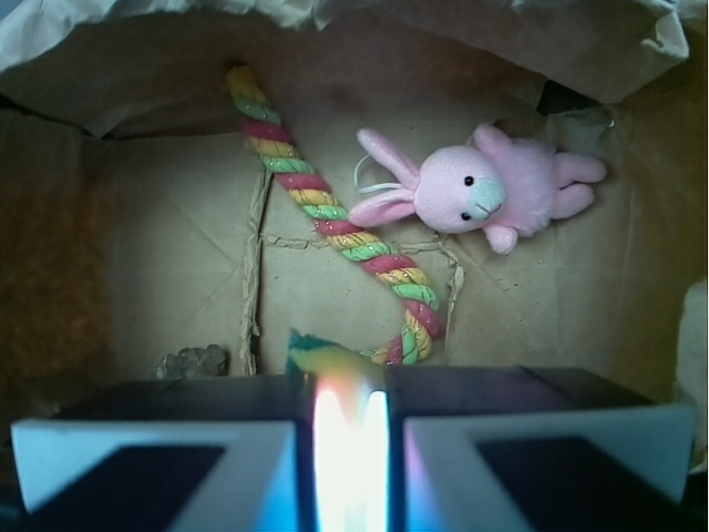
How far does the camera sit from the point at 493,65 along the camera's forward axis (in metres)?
0.171

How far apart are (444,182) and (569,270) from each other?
86mm

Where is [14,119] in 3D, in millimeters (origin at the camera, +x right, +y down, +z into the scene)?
(-153, -72, 157)

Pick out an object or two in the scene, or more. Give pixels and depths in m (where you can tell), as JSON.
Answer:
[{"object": "pink plush bunny", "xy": [478, 188], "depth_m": 0.153}, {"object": "green sponge", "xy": [330, 359]}, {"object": "red-yellow-green rope toy", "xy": [332, 216]}]

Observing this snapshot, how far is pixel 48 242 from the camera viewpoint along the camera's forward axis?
187 millimetres

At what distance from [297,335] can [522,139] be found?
0.520 ft

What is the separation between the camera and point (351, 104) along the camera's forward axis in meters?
0.194

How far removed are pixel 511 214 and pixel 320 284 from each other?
0.104 m

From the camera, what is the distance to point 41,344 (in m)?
0.182

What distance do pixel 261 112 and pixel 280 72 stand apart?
21 millimetres

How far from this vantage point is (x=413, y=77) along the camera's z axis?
7.04 inches

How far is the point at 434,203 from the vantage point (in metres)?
0.161

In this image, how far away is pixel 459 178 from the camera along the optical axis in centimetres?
15.4

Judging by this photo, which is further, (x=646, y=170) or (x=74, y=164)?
(x=74, y=164)

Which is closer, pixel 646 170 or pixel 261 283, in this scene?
pixel 646 170

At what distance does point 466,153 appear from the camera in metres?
0.158

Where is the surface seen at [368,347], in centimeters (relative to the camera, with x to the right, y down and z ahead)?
(1.7, 4.2, 20.1)
